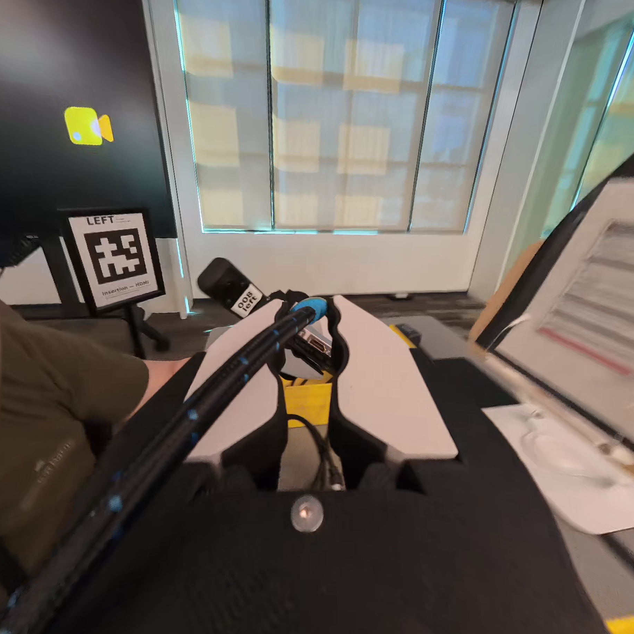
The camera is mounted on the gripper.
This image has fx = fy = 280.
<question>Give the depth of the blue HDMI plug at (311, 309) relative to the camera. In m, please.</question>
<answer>0.125</answer>
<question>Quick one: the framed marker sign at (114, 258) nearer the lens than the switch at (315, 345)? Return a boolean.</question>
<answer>False</answer>
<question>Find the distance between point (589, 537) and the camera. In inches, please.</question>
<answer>14.3</answer>
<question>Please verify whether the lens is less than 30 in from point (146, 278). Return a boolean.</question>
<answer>False</answer>
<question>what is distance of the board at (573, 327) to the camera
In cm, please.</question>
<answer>39.7</answer>
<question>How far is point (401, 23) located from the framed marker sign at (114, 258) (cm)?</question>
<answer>324.2</answer>
